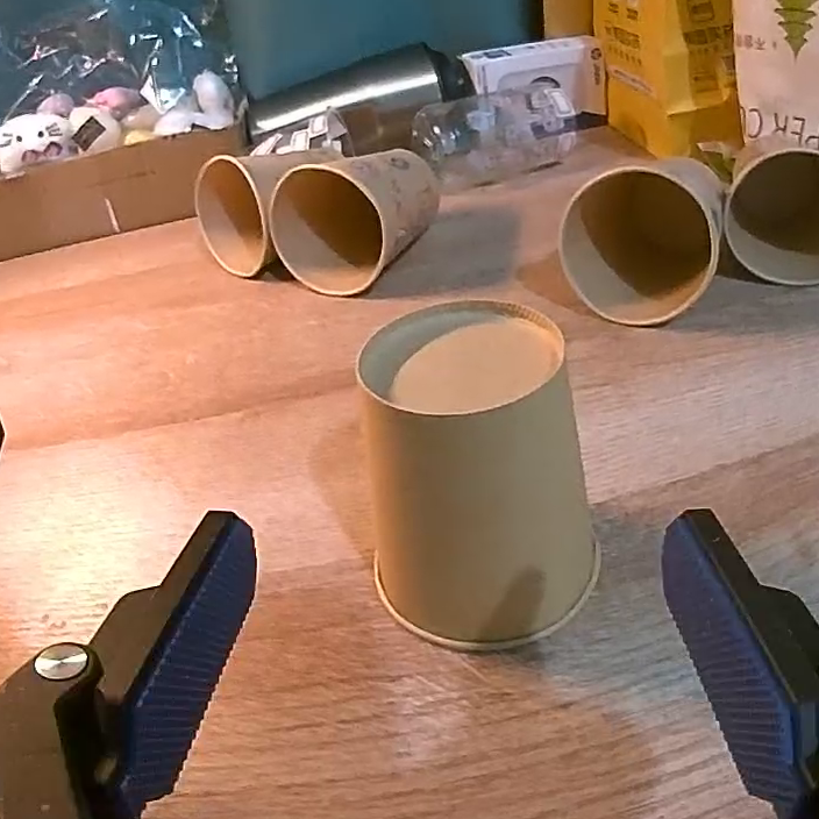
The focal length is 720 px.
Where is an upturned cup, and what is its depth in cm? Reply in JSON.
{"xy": [476, 482], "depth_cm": 16.6}
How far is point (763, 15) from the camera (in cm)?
37.7
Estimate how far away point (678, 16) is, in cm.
44.1
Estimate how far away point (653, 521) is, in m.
0.22
